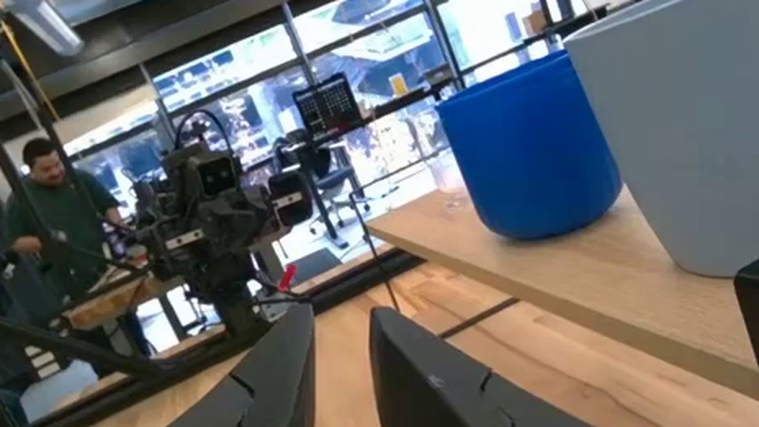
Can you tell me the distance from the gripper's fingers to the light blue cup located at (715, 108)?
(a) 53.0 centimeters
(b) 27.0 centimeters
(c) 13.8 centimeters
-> c
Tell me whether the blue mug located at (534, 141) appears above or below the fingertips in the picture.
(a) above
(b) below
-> a
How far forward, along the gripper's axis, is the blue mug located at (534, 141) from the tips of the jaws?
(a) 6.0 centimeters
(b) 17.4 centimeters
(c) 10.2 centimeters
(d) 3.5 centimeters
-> b
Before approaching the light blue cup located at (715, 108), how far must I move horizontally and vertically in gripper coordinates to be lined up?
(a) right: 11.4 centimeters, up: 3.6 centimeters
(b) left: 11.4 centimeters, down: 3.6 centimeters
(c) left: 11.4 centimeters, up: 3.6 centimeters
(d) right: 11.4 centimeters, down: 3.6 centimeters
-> a
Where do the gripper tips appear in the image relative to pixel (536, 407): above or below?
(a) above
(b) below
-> a
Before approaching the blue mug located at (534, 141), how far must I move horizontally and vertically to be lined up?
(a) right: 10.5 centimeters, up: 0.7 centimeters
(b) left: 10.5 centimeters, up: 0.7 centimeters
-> a
